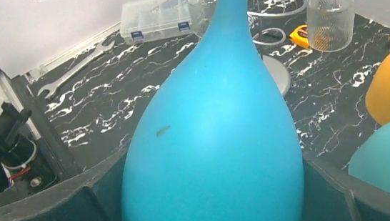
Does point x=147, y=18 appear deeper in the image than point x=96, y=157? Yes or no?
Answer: Yes
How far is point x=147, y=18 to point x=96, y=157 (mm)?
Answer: 380 mm
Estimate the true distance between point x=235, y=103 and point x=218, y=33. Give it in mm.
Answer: 24 mm
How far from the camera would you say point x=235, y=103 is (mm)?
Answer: 95 mm
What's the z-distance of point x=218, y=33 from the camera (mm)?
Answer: 101 mm
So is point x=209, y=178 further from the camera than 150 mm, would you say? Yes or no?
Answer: No
